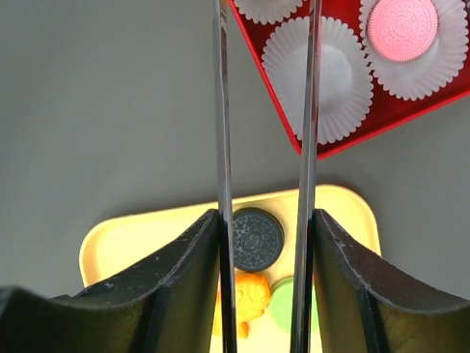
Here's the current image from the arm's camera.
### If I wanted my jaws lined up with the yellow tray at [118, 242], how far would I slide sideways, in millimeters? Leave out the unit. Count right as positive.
-116

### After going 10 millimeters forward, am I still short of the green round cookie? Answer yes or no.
yes

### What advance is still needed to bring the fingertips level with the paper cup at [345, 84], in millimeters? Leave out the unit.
113

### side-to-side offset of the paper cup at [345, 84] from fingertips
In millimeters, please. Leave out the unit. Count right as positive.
49

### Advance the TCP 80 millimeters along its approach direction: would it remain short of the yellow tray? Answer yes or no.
no

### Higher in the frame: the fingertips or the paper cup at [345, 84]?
the paper cup at [345, 84]

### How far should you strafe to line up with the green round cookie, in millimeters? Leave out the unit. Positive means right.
8

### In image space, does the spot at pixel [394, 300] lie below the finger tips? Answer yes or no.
yes

